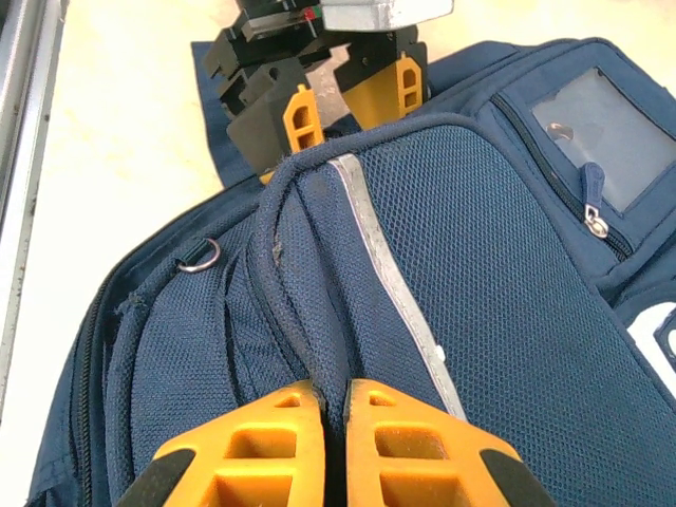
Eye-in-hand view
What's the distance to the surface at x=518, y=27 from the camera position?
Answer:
Around 0.402 m.
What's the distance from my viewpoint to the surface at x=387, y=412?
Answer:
That's 0.075 m.
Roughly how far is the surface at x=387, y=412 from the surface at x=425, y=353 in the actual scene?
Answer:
It comes to 0.038 m.
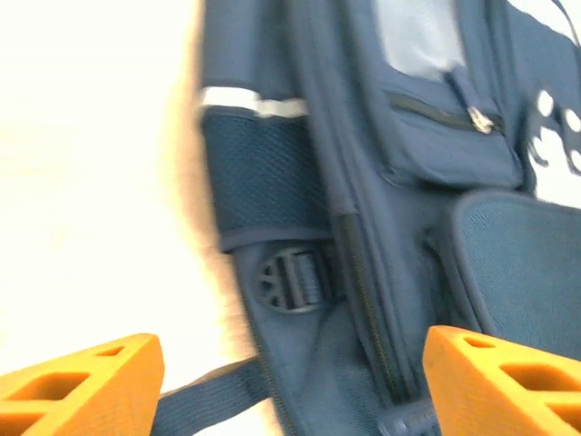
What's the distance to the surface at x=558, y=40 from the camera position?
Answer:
Around 0.283 m.
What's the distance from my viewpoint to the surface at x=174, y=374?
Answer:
That's 0.186 m.
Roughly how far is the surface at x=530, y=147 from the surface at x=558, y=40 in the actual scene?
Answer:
It comes to 0.117 m.
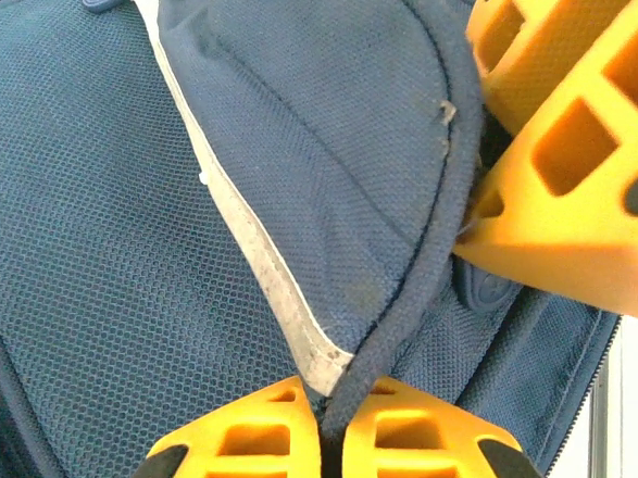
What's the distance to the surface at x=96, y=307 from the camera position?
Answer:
Around 0.120 m.
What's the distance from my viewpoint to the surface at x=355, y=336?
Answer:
That's 0.070 m.
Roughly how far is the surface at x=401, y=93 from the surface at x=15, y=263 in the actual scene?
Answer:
It comes to 0.120 m.
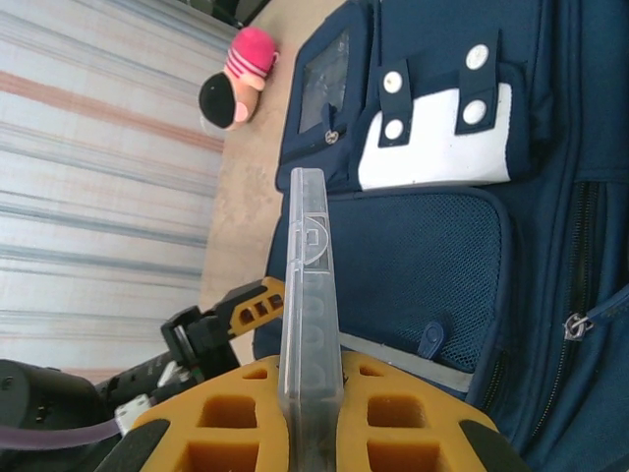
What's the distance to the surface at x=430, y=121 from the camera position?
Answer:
Around 0.244 m.
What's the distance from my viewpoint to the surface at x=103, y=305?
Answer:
That's 0.778 m.
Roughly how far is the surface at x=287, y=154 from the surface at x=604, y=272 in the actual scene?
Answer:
It comes to 0.289 m.
